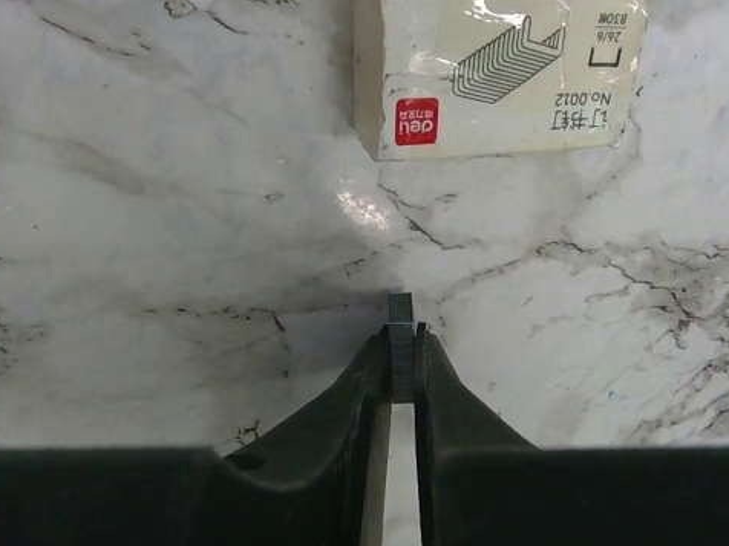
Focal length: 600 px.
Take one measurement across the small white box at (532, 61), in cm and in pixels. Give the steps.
Physical size ≈ 5.6 cm
Edge pixels: (354, 61), (636, 61)
Size in pixels = 636 − 354 = 282 px
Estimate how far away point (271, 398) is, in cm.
14.8
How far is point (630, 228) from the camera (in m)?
0.166
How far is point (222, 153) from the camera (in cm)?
11.5
